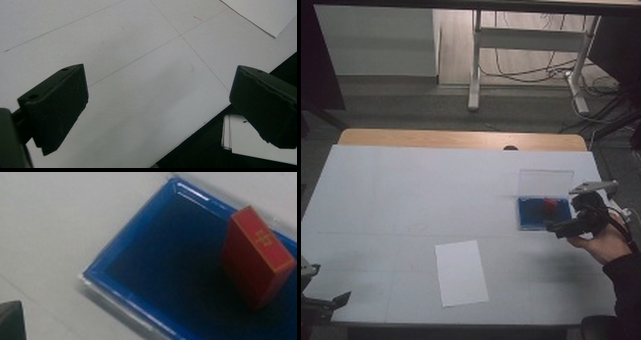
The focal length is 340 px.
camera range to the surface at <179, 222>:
0.20 m
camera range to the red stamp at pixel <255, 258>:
0.14 m
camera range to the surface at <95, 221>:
0.22 m
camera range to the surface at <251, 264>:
0.14 m
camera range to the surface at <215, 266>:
0.18 m
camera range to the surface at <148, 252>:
0.19 m
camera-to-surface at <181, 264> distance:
0.18 m
